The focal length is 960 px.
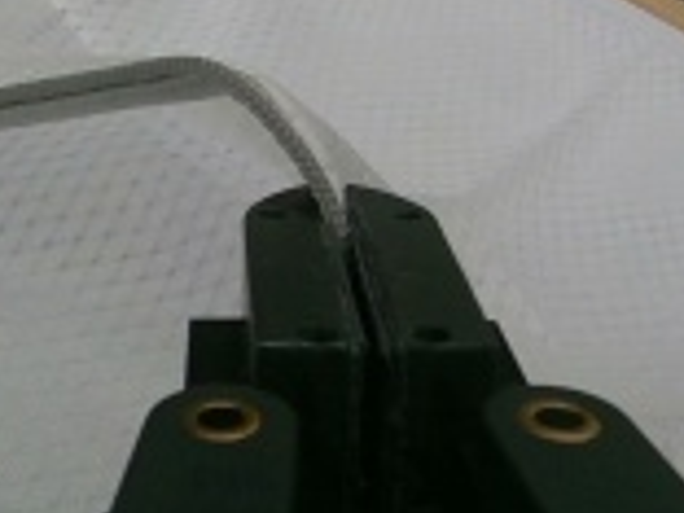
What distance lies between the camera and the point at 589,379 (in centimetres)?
23.0

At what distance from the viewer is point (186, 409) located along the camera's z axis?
0.07m

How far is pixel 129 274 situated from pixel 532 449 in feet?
0.49

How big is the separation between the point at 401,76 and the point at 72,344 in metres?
0.15

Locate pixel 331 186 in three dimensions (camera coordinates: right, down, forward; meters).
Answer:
(-0.002, -0.009, 0.122)

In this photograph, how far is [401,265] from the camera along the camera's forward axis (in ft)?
0.30

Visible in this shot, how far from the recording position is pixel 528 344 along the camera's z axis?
0.23 meters

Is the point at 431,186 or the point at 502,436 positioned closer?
the point at 502,436

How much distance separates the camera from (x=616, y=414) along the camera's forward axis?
0.07 metres

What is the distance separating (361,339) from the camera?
86 mm

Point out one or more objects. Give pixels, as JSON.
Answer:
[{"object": "white mesh laundry bag", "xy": [677, 252]}]

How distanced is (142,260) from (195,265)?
0.01m

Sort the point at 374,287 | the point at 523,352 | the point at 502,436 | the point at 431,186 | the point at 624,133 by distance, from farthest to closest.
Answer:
1. the point at 624,133
2. the point at 431,186
3. the point at 523,352
4. the point at 374,287
5. the point at 502,436

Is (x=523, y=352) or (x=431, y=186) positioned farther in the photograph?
(x=431, y=186)

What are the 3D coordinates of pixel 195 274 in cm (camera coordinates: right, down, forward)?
(-3.3, 0.4, 21.2)

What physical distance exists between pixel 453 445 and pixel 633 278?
0.19m

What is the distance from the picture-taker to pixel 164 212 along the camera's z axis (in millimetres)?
222

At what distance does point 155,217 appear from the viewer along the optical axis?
220 mm
